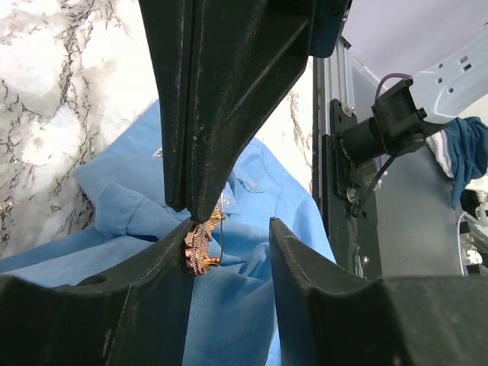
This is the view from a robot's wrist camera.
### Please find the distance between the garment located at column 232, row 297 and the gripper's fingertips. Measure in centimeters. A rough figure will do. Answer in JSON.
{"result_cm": 3}

